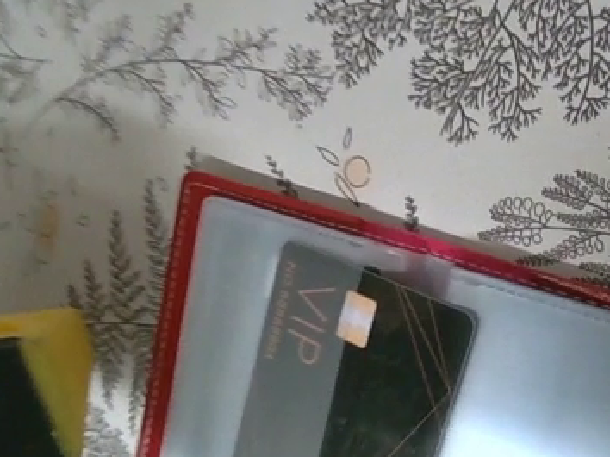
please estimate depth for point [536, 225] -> 135 mm
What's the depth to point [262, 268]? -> 178 mm
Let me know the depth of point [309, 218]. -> 169 mm
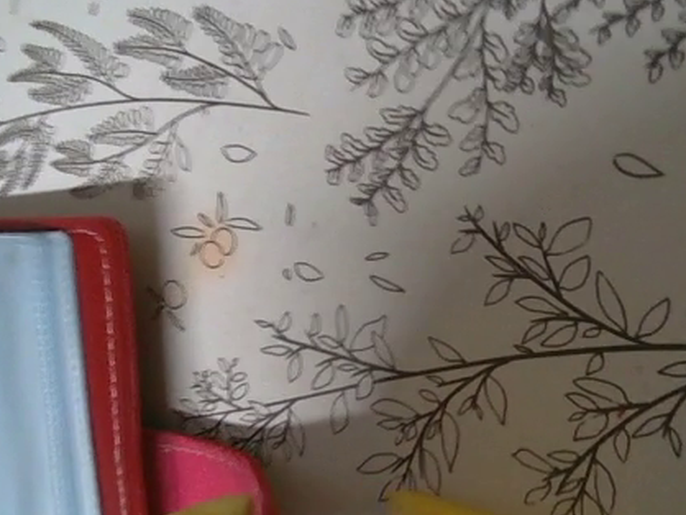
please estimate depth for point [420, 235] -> 94 mm
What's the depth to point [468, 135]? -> 89 mm
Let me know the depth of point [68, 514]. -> 121 mm
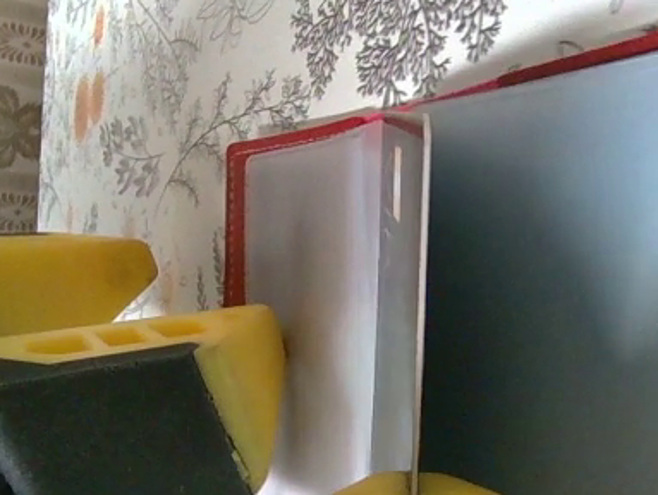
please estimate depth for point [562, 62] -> 99 mm
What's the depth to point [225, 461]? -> 130 mm
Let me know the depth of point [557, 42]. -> 102 mm
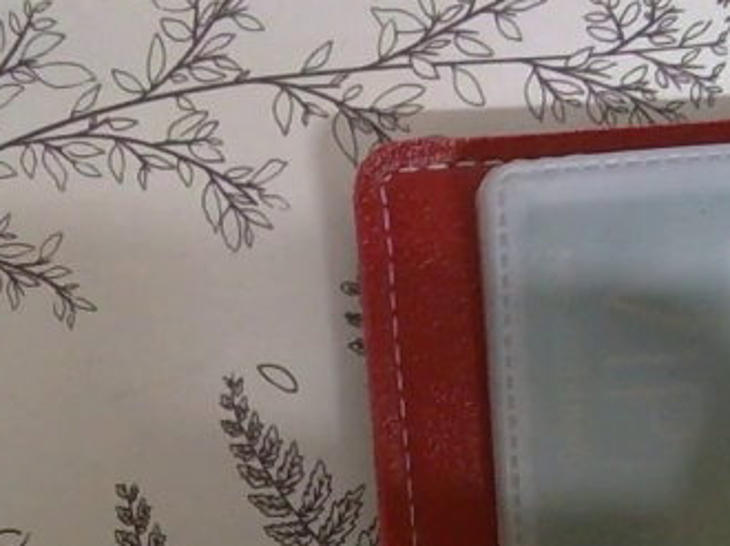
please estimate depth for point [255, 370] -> 101 mm
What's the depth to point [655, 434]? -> 93 mm
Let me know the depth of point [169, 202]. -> 102 mm
